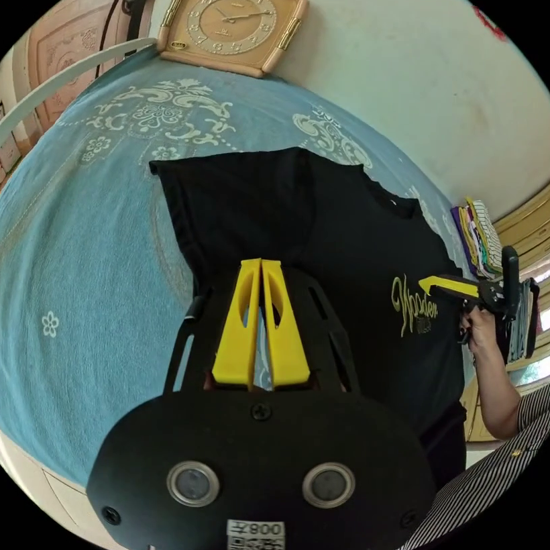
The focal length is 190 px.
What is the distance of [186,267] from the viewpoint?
15.6 centimetres

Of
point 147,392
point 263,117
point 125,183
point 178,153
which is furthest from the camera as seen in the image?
point 263,117

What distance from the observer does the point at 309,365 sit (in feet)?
0.22

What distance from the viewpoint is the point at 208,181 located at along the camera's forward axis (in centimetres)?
18.7

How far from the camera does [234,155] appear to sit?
21.9 centimetres

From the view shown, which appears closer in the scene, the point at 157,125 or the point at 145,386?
the point at 145,386

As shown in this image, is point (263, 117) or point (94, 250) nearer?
point (94, 250)

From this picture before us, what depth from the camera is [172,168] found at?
17.3 centimetres

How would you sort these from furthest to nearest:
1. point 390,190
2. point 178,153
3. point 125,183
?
point 390,190
point 178,153
point 125,183

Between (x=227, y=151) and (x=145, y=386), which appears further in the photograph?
(x=227, y=151)

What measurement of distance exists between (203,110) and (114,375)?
0.40 m

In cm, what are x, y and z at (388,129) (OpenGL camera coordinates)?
(48.3, 59.3, -55.7)

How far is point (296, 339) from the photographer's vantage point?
75mm

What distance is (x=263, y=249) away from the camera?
186 millimetres

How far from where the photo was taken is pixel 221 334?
0.07 m

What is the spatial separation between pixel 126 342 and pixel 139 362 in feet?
0.06

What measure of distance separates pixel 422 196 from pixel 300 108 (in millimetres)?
532

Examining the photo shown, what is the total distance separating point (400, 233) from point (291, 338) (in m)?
0.37

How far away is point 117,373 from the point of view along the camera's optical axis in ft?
0.34

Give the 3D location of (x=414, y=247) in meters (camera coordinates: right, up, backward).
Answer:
(0.304, 0.057, -0.343)

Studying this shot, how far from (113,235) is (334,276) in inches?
9.32

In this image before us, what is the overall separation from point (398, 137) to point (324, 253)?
825 mm

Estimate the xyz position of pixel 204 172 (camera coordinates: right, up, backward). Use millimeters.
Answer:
(-81, 120, -190)
